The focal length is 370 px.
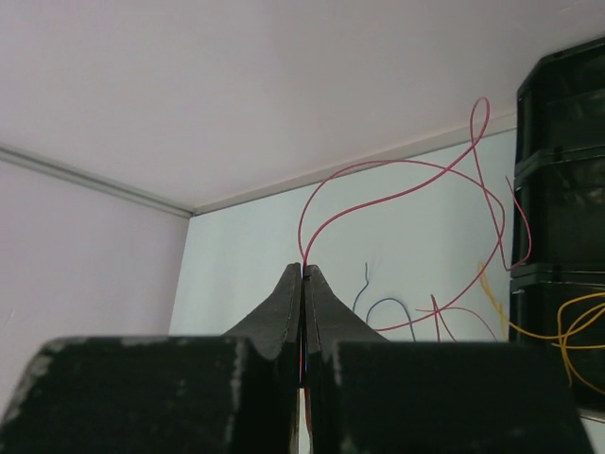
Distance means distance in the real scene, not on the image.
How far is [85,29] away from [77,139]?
1.119 ft

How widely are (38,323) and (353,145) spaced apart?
76.7cm

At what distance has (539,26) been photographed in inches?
14.70

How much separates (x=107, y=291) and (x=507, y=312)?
868 millimetres

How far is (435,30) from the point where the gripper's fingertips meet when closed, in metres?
0.358

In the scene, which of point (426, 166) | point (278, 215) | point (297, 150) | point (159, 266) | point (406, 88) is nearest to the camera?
point (406, 88)

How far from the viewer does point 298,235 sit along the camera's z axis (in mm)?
720

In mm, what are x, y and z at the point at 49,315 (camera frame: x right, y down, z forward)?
(-572, 191, 813)

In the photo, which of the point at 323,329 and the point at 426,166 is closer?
the point at 323,329

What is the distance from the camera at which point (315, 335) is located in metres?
0.080

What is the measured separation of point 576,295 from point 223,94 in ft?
1.639

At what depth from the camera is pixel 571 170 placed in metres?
0.377

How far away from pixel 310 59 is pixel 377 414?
0.472 meters

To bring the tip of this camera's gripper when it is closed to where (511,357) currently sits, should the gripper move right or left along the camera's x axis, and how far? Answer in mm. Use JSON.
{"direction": "right", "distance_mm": 20}

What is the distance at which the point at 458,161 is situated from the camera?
1.743ft

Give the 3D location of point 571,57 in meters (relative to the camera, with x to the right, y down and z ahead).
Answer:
(0.283, -0.184, 0.390)

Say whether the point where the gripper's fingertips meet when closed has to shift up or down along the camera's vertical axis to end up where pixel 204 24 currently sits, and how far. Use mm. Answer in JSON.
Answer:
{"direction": "up", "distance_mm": 246}

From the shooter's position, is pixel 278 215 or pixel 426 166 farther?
pixel 278 215

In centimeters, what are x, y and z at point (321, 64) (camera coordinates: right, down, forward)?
(1.9, -20.3, 45.3)

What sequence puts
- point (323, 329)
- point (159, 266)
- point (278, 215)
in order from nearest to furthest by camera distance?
1. point (323, 329)
2. point (278, 215)
3. point (159, 266)

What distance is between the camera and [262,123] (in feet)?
1.950

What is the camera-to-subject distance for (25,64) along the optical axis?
50.4 centimetres

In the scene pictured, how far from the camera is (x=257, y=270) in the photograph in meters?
0.779

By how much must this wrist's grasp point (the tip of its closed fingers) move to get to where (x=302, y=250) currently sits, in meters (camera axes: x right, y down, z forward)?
(-0.006, 0.022, 0.552)

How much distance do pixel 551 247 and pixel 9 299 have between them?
0.974 m

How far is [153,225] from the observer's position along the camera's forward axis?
3.308 ft
